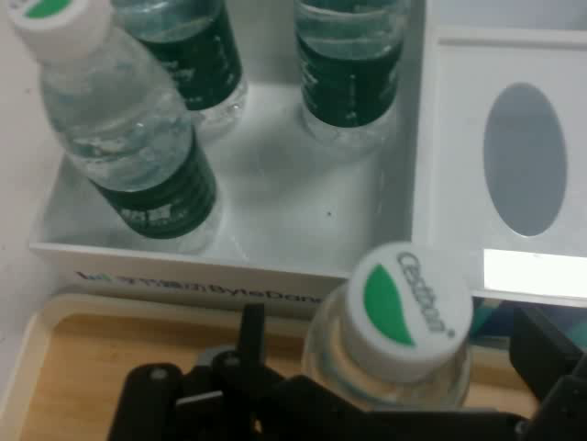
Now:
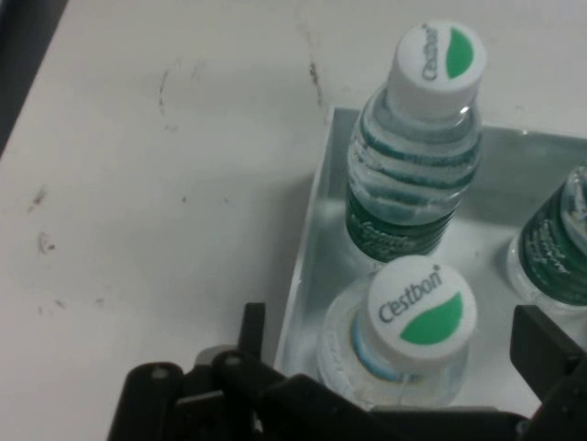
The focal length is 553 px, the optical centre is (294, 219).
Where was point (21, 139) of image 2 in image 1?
out of view
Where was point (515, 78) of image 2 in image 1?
out of view
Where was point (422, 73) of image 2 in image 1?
out of view
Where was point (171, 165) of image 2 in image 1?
[19, 63]
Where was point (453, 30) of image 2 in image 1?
out of view
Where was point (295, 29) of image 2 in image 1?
out of view
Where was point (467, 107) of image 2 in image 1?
out of view
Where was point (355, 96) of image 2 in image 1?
out of view
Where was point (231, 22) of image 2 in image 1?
out of view
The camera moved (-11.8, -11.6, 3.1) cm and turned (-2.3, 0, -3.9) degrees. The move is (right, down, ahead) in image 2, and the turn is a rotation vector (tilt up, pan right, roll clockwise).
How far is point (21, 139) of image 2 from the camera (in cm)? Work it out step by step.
Same point in image 1: out of view, so can't triangulate
Estimated depth ≈ 42.5 cm
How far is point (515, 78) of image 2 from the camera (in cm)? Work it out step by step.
Same point in image 1: out of view, so can't triangulate
Estimated depth ≈ 41.5 cm
